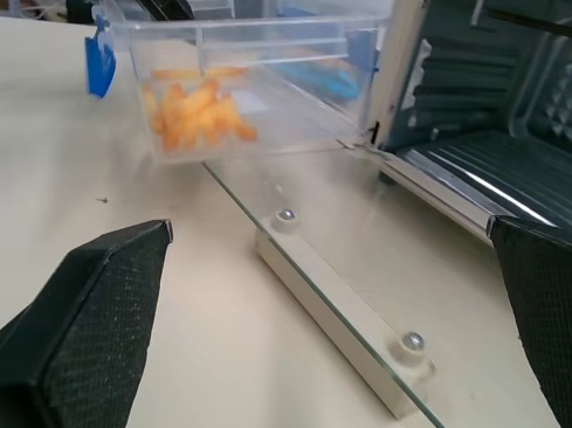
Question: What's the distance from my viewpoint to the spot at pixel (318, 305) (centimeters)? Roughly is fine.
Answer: 23 cm.

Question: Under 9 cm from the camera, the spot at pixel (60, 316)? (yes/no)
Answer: Yes.

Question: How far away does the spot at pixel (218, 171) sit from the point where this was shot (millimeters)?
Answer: 360 mm.

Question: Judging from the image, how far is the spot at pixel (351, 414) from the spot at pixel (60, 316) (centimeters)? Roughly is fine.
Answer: 16 cm.

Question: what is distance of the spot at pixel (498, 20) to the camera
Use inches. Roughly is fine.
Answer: 15 in.

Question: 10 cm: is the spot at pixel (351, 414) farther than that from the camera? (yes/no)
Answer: Yes.

